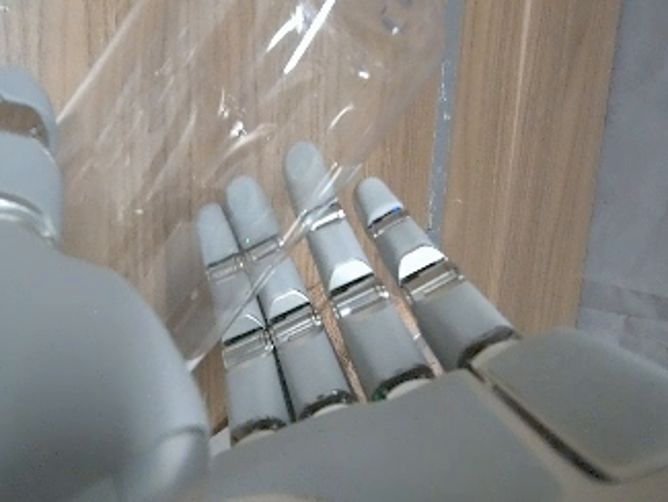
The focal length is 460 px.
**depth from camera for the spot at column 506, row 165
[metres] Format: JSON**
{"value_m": 0.431}

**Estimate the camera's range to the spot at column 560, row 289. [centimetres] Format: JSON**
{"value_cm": 52.2}

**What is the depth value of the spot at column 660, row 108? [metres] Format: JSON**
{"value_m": 0.507}

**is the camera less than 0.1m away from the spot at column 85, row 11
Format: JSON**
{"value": false}

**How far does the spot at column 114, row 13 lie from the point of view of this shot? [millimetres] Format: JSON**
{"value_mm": 203}

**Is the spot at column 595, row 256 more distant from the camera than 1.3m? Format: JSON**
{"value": false}

